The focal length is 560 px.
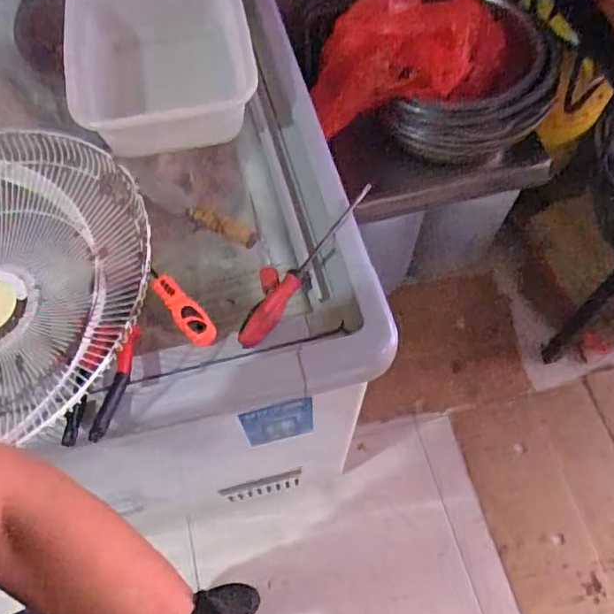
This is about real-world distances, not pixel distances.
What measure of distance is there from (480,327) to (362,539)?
61.7 cm

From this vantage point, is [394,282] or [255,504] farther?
[394,282]

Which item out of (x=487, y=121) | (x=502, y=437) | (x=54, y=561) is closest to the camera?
(x=54, y=561)

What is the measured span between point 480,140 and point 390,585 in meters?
0.937

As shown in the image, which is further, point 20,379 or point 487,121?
point 487,121

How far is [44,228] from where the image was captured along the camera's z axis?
2.295 ft

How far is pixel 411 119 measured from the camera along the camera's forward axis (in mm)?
1077

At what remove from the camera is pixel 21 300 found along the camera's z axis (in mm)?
640

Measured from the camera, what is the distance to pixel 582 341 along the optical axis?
1.432 meters

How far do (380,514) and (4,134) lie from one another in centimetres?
104.4

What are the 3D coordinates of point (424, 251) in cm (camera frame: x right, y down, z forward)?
(28.9, -13.6, 140.1)

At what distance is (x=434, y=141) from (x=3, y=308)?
2.675ft

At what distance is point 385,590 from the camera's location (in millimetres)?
1199

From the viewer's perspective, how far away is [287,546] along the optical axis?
4.121 ft

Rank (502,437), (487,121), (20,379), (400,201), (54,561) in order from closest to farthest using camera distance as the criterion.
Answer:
(54,561) → (20,379) → (487,121) → (400,201) → (502,437)

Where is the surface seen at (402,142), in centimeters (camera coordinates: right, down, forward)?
(18.6, -31.8, 111.0)

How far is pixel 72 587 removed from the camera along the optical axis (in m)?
0.349

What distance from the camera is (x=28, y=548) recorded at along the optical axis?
342 millimetres

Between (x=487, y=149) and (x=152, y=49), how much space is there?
0.629 m

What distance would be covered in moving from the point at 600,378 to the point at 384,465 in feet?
1.990

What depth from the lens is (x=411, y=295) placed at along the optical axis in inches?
58.73

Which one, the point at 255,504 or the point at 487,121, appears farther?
the point at 255,504

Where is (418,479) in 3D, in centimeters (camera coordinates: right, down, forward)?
(25.7, 39.9, 129.7)
